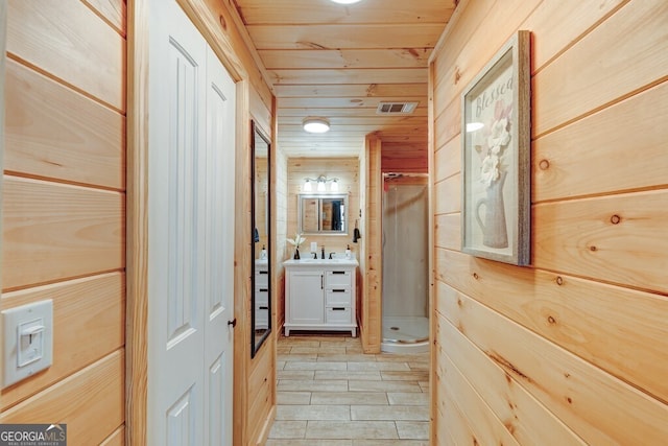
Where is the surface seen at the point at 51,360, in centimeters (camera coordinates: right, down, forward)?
(-49, 24, 58)

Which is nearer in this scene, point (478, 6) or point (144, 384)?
point (144, 384)

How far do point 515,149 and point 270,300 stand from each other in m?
1.84

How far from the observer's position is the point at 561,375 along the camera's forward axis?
76 centimetres

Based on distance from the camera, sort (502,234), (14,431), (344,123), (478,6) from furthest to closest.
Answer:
(344,123) → (478,6) → (502,234) → (14,431)

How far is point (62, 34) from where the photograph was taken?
60 cm

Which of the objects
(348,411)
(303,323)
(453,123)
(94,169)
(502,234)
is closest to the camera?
(94,169)

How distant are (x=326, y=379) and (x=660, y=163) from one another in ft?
9.47

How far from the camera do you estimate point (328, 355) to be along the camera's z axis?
137 inches

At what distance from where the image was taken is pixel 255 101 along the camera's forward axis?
1934mm

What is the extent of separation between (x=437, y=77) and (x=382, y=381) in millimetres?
2448

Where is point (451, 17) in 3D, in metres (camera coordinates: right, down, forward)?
(0.54, -0.94, 1.52)

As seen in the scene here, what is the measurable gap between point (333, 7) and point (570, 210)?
1309 mm

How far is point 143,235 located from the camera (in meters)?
0.81

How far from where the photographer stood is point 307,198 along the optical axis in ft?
15.2

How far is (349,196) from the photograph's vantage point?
15.2 ft

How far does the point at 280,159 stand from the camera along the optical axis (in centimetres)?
409

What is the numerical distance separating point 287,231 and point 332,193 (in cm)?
82

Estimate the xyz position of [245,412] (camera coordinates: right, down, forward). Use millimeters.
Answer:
(-442, 947, 1667)

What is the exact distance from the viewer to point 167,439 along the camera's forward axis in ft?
3.28

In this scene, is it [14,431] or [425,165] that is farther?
[425,165]

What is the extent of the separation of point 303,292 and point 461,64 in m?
3.20

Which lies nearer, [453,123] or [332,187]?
[453,123]
